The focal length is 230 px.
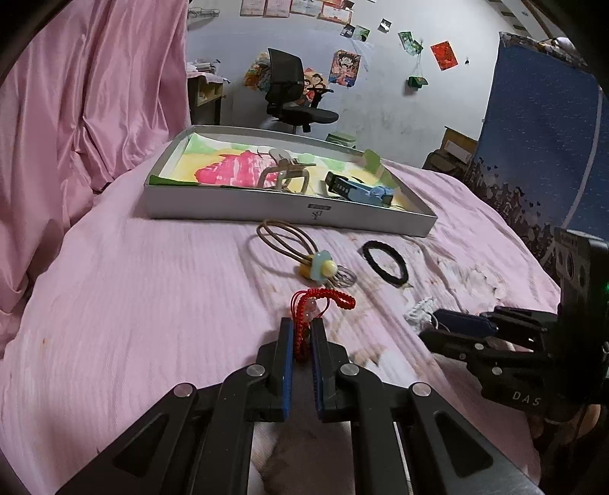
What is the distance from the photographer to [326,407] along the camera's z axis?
0.06m

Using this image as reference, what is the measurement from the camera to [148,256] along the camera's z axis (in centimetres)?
14.7

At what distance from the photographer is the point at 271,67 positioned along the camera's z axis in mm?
1197

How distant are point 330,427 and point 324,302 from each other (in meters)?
0.08

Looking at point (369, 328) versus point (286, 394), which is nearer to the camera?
point (286, 394)

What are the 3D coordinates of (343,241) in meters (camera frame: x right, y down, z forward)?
(0.041, -0.022, 0.220)

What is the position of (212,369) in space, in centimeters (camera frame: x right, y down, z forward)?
(-4.1, 4.8, 9.5)

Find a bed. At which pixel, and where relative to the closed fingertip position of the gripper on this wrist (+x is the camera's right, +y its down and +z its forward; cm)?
[133,289], offset (-10.4, -1.9, -1.1)

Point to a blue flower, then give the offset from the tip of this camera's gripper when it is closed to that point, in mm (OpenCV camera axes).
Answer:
(318, 265), offset (12, -35, 30)

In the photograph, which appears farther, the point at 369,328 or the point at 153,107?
the point at 153,107

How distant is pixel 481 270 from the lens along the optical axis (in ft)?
0.82

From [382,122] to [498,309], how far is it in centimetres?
240.6

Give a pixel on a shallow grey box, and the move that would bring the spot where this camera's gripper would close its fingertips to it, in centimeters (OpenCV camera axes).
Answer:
[267,211], offset (-3.1, -8.4, 7.9)

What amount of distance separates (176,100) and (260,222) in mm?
851

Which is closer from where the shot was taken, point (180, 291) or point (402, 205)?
point (180, 291)

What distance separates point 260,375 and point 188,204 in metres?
0.16

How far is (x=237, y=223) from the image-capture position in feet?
0.67

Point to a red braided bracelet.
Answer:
[324,303]

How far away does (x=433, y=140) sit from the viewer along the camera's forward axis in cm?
211.3

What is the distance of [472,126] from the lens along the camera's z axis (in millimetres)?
1980

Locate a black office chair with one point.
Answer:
(293, 95)

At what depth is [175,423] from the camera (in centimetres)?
4.9
